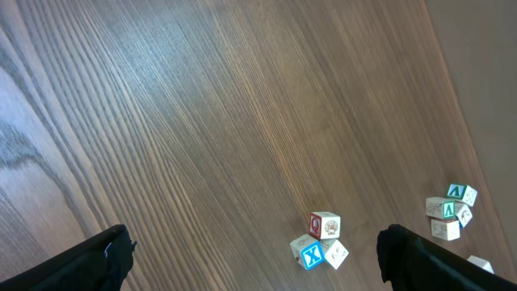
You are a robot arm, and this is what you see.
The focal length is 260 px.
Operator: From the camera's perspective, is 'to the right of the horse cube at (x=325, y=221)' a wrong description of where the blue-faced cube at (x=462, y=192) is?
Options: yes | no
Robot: no
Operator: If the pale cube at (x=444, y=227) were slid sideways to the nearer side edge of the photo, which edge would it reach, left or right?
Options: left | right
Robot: right
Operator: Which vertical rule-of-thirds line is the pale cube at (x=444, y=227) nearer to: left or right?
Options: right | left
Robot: right
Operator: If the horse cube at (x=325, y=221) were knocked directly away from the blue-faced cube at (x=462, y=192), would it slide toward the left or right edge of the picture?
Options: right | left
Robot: left
